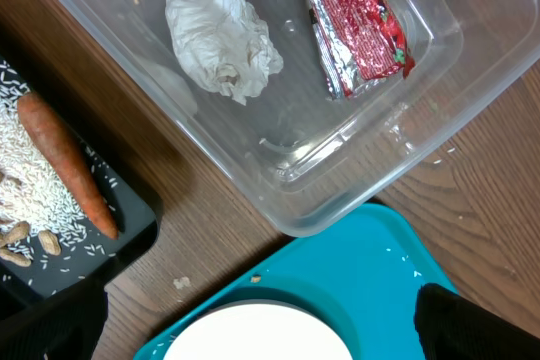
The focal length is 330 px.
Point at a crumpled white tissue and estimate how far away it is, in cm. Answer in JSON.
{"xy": [222, 45], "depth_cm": 20.9}
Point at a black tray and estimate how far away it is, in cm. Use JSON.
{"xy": [132, 214], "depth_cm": 27.9}
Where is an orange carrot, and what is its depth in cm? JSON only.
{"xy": [66, 165], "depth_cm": 24.3}
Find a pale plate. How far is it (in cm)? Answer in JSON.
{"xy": [256, 338], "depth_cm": 30.4}
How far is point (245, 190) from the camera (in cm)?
17.9
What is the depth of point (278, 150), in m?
0.267
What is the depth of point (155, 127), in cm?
26.4
